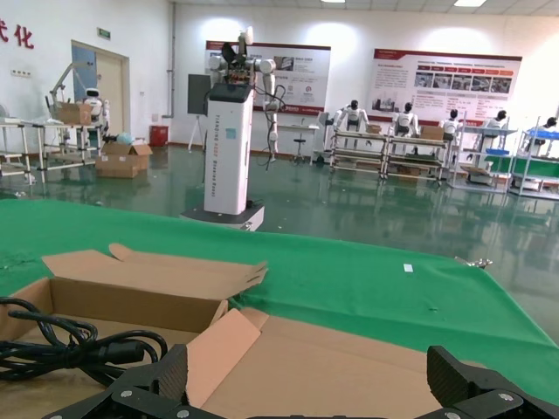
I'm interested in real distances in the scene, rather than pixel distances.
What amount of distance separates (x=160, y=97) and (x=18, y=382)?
23.665 feet

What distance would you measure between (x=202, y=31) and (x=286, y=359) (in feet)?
23.75

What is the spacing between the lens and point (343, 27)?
5.99 m

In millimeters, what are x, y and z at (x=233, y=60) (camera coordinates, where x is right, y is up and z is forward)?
(-347, 1098, 2478)

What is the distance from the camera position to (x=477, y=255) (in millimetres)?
2901

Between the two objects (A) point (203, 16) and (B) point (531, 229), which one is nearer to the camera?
(B) point (531, 229)

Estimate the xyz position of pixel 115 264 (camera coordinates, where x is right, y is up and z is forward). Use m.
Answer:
(-0.285, -0.092, 0.587)

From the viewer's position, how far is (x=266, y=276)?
2.045ft

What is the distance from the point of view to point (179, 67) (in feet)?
22.11

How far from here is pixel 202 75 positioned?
6.50m

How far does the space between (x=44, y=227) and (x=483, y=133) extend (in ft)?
19.97

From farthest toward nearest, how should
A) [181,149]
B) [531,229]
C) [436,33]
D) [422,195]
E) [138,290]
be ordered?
[181,149] → [436,33] → [422,195] → [531,229] → [138,290]

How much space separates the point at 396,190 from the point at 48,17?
544.2 cm

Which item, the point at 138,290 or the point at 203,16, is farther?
the point at 203,16

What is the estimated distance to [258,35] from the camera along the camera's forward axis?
6272mm

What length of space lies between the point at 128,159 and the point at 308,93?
3399mm

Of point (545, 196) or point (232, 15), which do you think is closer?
point (545, 196)

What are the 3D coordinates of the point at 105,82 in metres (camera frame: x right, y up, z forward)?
(-2.961, 2.172, 5.701)

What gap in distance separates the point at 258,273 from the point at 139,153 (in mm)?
4937

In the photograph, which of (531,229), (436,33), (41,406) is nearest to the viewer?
(41,406)

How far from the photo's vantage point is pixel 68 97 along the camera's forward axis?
198.96 inches

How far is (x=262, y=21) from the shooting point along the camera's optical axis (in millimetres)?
6221

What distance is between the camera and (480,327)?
51.1 cm
